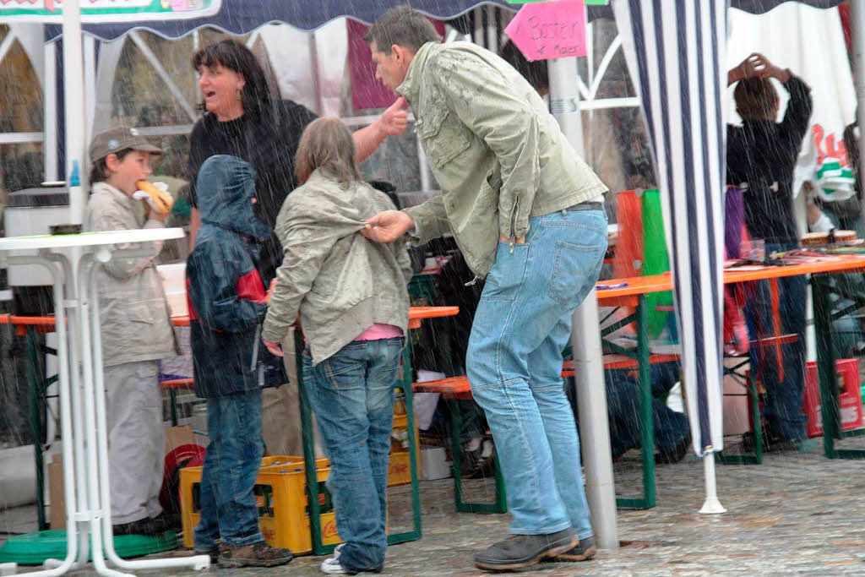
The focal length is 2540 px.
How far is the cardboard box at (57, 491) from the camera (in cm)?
1230.5
